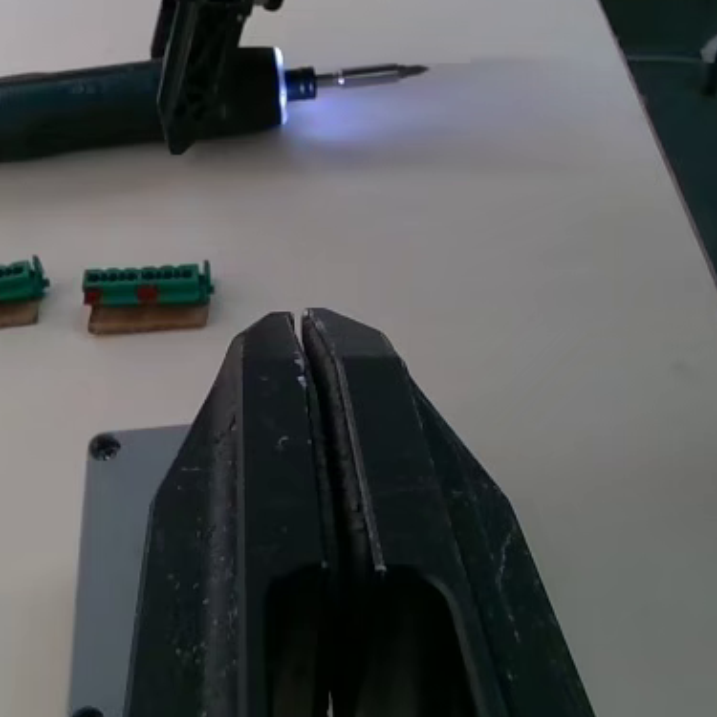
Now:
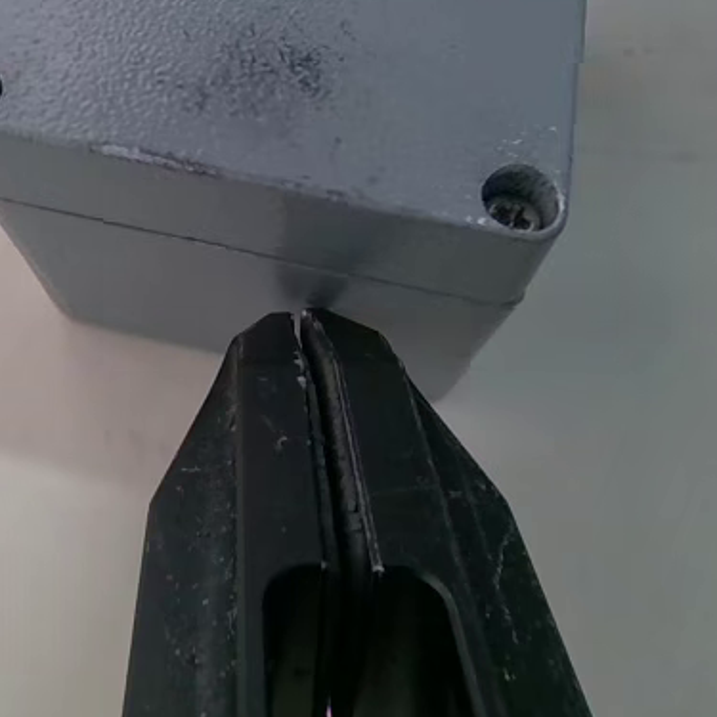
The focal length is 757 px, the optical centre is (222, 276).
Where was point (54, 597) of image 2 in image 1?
out of view
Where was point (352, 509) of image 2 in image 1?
on the gripper
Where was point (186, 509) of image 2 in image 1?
on the gripper
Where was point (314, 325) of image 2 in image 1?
on the gripper
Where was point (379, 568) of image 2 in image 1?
on the gripper
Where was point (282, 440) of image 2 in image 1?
on the gripper
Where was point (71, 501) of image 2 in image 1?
out of view
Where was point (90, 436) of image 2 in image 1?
out of view
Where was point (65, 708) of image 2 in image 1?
out of view
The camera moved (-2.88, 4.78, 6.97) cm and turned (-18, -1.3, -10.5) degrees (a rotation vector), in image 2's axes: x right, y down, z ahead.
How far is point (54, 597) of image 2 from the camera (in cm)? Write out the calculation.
Same point in image 1: out of view, so can't triangulate
Depth by eye ≈ 10.0 cm
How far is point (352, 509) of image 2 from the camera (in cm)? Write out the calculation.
Same point in image 1: it moves with the camera, so can't triangulate
Depth by eye ≈ 6.2 cm
